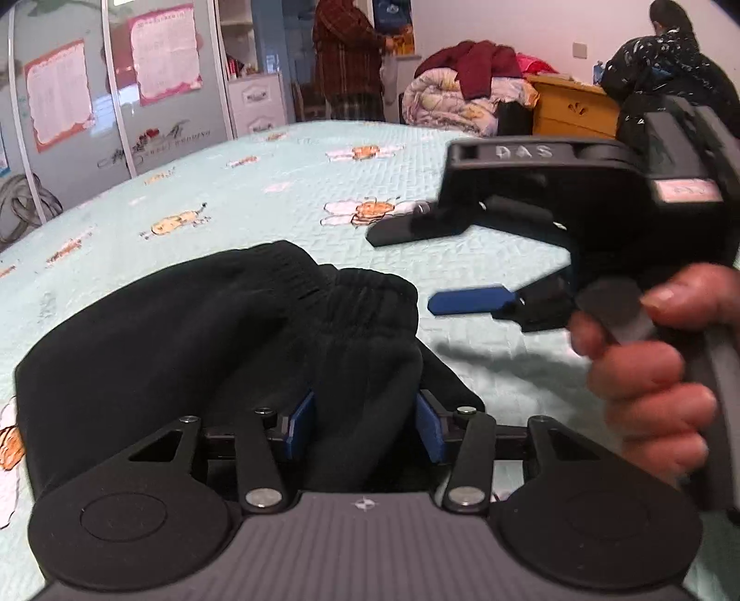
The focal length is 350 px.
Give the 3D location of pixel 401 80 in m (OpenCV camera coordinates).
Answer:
(0.266, -1.725, 2.105)

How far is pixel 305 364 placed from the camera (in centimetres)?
16.2

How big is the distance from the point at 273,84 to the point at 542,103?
1.682m

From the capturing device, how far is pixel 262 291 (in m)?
0.191

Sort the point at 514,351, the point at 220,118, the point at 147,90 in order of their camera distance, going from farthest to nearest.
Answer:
the point at 220,118 → the point at 147,90 → the point at 514,351

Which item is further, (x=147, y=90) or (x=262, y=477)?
(x=147, y=90)

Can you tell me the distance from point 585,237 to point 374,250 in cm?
27.2

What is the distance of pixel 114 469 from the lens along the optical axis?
57 mm

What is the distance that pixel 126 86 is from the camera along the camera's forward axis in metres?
1.294

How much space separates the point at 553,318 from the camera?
0.163 meters

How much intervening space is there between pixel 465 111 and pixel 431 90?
0.765 ft

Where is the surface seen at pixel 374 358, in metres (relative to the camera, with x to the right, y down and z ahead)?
(0.004, 0.020, 0.152)

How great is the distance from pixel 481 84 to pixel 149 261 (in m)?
1.397

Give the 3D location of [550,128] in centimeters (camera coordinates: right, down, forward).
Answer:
(75.9, -75.7, 110.8)

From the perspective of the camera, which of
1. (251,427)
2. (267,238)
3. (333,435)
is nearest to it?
(251,427)

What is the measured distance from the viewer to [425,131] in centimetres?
91.3

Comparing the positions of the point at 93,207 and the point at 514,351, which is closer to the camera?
the point at 514,351

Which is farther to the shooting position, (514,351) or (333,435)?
(514,351)

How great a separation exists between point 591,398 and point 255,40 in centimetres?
306.1

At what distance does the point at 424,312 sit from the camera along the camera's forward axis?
274mm

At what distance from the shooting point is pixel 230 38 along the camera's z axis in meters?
1.673

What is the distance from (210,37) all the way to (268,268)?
2.250m

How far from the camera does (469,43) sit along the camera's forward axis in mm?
1315
